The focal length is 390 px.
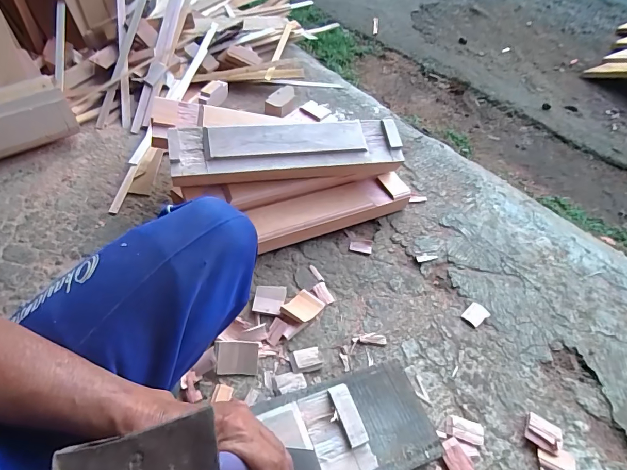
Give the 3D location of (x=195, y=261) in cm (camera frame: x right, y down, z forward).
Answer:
(-13.0, 2.9, 41.7)

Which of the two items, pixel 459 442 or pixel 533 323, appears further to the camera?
pixel 533 323

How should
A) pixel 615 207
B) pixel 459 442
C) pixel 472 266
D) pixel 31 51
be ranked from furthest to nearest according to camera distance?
1. pixel 615 207
2. pixel 31 51
3. pixel 472 266
4. pixel 459 442

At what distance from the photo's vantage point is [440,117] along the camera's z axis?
143.9cm

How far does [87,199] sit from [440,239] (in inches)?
32.18

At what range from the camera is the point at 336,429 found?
526 mm

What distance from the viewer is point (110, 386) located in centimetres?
34.4

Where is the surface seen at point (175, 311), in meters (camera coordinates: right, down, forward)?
(-0.146, 0.080, 0.400)

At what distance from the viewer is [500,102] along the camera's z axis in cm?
150.1

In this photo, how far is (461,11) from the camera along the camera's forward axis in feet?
7.368

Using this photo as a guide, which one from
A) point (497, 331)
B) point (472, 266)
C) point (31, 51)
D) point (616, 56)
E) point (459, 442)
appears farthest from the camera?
point (616, 56)

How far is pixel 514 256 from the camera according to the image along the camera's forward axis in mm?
904

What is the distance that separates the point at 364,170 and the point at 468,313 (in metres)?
0.363

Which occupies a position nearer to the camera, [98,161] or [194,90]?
[98,161]

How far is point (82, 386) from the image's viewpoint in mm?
330

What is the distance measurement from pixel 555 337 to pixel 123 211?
93.5cm

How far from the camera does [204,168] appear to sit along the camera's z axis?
739mm

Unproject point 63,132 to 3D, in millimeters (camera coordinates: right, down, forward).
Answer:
(-632, -258, 930)

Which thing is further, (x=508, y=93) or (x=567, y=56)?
(x=567, y=56)

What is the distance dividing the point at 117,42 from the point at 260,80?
423 millimetres

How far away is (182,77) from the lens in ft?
3.751

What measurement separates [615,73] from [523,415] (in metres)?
1.811

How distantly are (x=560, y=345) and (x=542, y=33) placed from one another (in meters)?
2.012
